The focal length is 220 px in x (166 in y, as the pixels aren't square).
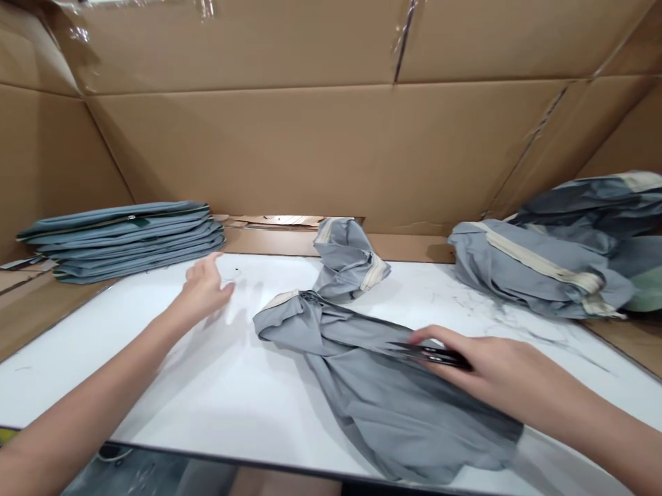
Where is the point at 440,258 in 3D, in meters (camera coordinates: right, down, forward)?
(0.252, 0.032, 0.566)

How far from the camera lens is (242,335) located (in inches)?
11.87

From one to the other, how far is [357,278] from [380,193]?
36.2 centimetres

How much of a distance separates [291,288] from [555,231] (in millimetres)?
570

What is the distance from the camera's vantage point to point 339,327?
0.29 meters

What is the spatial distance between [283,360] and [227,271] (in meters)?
0.27

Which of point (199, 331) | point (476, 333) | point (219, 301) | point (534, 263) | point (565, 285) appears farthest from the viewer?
point (534, 263)

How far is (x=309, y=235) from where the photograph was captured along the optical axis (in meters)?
0.64

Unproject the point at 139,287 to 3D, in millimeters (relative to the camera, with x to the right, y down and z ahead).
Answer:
(-394, 109, 384)

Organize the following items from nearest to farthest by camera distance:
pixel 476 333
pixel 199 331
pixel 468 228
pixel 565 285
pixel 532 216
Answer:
1. pixel 199 331
2. pixel 476 333
3. pixel 565 285
4. pixel 468 228
5. pixel 532 216

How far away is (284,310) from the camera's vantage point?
288 millimetres

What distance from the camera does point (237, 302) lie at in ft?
1.20

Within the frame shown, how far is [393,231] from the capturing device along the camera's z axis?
0.66 m

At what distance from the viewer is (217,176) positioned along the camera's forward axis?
1.959 ft

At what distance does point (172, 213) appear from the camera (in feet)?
1.48

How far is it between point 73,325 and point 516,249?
2.663 feet

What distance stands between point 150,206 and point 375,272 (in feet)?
1.63

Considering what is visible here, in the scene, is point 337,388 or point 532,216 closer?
point 337,388

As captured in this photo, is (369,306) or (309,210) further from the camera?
(309,210)

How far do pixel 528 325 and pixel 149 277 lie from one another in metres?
0.69

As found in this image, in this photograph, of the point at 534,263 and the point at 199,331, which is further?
the point at 534,263

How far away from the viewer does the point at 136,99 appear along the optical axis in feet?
1.42

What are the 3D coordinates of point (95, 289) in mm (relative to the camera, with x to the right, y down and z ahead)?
(-459, 108, 349)
